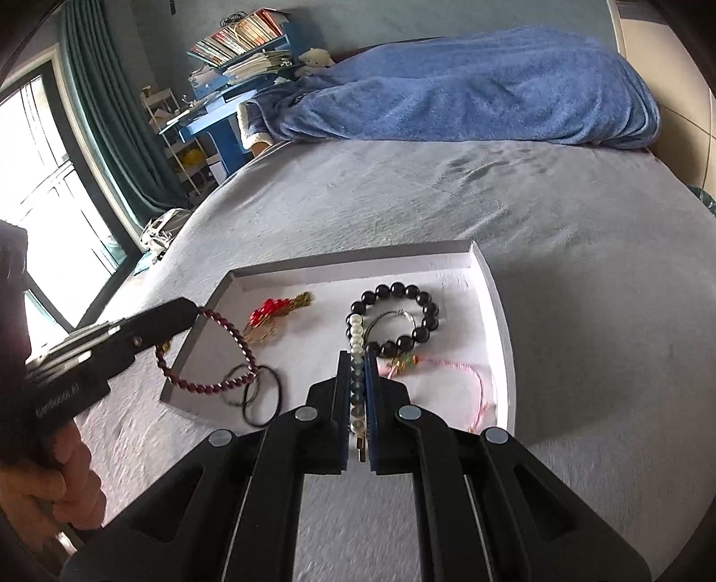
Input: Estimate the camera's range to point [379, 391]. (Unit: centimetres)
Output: 9.1 cm.
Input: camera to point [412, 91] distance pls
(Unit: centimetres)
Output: 61.8 cm.
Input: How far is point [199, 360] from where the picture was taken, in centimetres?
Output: 26.0 cm.
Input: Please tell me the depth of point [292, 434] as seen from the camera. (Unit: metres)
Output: 0.068 m.
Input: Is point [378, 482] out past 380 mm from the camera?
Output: Nope.
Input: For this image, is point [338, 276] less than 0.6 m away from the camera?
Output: Yep.
